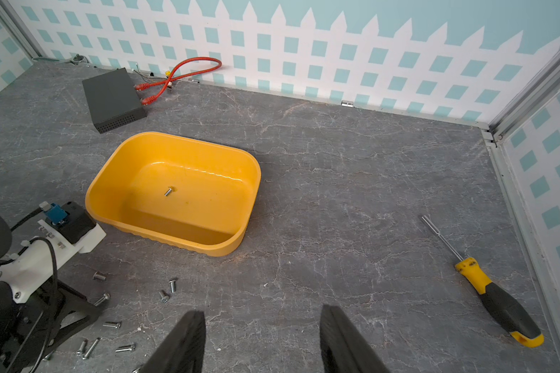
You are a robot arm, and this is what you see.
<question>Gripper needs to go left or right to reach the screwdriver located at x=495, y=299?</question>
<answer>right</answer>
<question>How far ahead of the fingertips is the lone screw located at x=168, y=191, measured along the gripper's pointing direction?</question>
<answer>around 31.7 centimeters</answer>
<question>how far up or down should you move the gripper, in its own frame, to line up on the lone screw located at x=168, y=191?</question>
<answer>10.2 centimeters down</answer>
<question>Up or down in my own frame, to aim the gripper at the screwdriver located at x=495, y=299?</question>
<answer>down</answer>
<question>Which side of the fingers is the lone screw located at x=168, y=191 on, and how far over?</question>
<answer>17.0 centimeters left</answer>
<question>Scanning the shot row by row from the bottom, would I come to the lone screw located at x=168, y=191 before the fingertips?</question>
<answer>no</answer>
